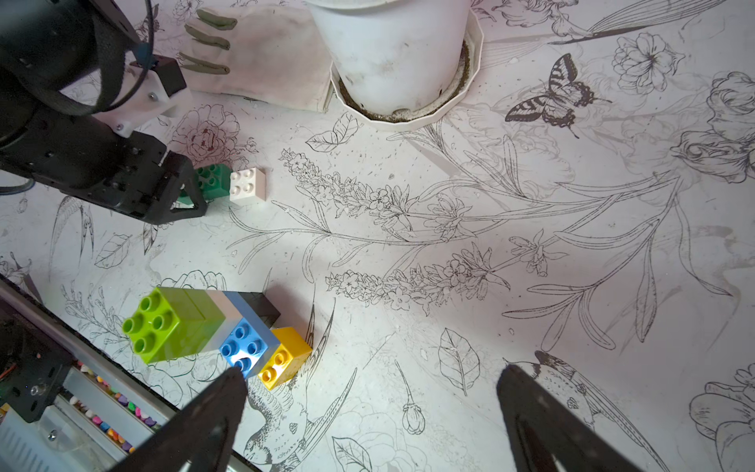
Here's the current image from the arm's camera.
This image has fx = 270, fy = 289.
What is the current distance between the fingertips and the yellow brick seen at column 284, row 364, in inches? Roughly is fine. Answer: Around 6 in.
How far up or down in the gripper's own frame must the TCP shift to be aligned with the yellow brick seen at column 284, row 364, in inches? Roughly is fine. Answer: Down by 4 in.
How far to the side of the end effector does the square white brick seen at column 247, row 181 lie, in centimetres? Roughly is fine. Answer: Left by 14 cm.
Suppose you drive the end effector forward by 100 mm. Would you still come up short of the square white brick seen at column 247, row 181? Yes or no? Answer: Yes.
